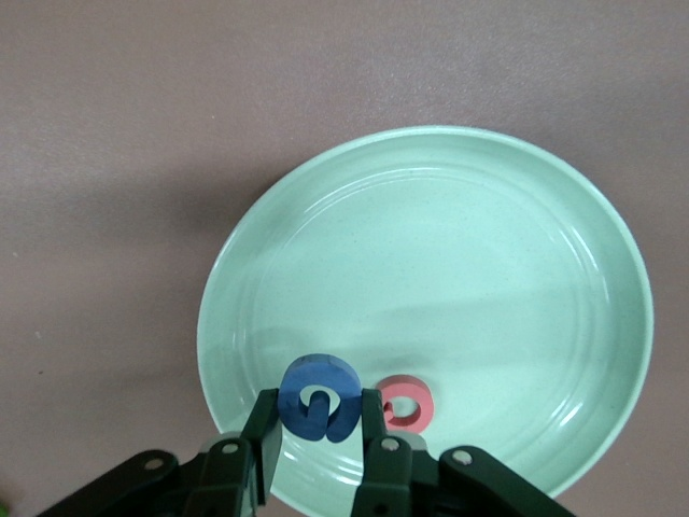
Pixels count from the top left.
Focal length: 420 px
Measured across, the round blue letter @ 320,400 comes to 2.9 cm.
Looking at the round blue letter @ 320,400 and the pink-red letter @ 407,402, the one further back is the pink-red letter.
